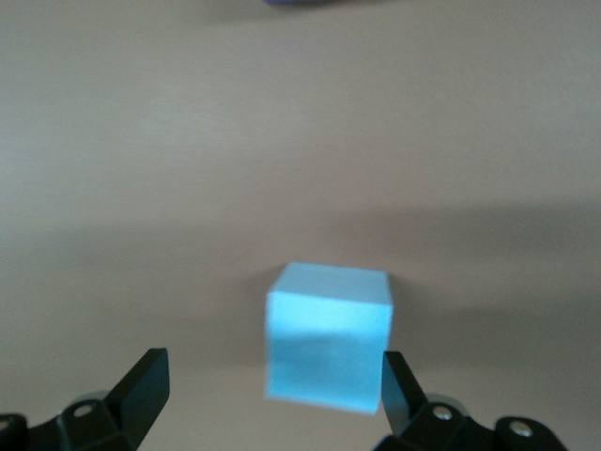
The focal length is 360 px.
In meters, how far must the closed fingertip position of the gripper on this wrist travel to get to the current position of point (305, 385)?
0.03

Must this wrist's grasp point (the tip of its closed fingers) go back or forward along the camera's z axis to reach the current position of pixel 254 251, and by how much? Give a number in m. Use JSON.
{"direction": "forward", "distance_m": 0.081}

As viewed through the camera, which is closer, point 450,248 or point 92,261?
point 450,248

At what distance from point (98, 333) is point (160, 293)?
65 mm

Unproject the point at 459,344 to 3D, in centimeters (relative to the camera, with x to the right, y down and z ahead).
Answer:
(10.1, 7.6, 23.2)

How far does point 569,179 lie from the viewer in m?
0.21

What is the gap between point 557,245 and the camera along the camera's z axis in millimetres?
213

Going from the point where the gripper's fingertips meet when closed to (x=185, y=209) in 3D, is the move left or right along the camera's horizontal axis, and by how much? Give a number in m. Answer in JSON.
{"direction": "left", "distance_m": 0.069}

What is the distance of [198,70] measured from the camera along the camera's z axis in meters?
0.23

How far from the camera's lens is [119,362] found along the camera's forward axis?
0.28 metres

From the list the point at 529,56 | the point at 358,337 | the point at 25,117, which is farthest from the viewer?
the point at 25,117

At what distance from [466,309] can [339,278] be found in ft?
0.28

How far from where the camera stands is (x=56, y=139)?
255 millimetres

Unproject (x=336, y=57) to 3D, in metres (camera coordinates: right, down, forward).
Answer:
(0.020, -0.101, 0.215)

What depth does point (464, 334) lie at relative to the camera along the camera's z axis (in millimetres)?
231

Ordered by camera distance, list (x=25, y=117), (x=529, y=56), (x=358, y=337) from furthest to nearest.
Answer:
(x=25, y=117), (x=529, y=56), (x=358, y=337)

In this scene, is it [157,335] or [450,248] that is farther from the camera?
[157,335]

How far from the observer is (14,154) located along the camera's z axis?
26.2 cm

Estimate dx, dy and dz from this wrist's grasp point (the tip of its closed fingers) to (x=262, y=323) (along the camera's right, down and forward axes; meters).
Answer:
(-0.017, 0.007, 0.089)

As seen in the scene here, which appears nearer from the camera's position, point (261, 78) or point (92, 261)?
point (261, 78)

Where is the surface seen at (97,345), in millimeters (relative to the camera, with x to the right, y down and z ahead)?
(-159, 92, 279)

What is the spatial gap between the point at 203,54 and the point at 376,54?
4.22 inches

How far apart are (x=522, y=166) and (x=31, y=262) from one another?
34.8 cm

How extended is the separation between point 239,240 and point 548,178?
19.1 cm

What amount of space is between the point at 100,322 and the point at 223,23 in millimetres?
231

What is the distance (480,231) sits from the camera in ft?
0.72

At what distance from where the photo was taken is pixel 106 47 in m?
0.24
